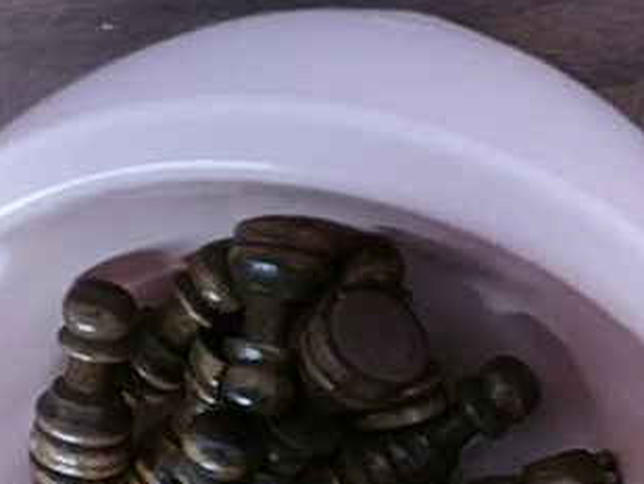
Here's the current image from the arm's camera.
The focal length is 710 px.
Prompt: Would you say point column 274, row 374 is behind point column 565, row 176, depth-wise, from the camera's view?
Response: Yes

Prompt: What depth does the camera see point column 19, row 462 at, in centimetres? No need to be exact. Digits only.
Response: 11

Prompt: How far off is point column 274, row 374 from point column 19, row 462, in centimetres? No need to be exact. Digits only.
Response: 5

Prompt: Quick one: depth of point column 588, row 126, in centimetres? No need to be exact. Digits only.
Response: 7

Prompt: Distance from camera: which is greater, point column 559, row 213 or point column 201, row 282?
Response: point column 201, row 282

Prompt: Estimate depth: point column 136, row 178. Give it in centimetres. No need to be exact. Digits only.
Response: 7

